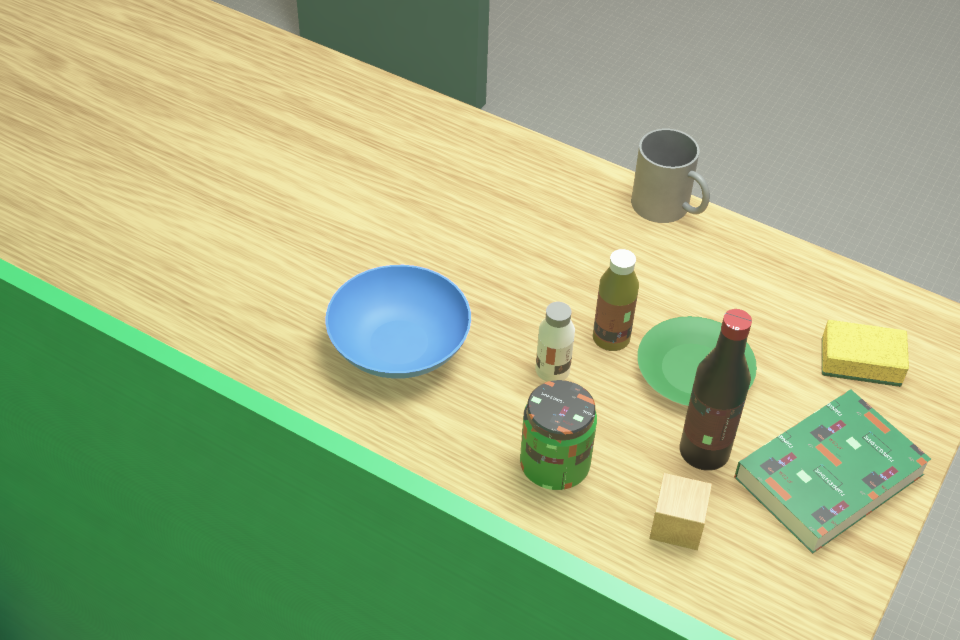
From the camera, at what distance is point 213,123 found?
1.944m

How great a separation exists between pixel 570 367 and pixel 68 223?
71.0 cm

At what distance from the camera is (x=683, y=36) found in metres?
3.646

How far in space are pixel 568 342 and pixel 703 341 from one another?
0.198 metres

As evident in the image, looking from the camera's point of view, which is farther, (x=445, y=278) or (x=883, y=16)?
(x=883, y=16)

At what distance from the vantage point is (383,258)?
5.805ft

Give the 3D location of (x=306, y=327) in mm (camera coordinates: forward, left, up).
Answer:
(1685, 219, -9)

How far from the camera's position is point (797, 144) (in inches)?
132.16

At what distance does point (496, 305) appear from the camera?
5.637 feet

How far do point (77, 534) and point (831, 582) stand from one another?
3.026ft

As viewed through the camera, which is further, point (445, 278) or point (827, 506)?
point (445, 278)

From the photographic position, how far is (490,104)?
11.262ft

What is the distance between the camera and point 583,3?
3.737 meters

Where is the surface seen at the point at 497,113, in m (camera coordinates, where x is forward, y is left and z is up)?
(3.409, -0.045, 0.528)

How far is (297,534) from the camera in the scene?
1.337 m

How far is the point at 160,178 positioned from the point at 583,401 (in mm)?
738

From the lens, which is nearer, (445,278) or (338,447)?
(338,447)
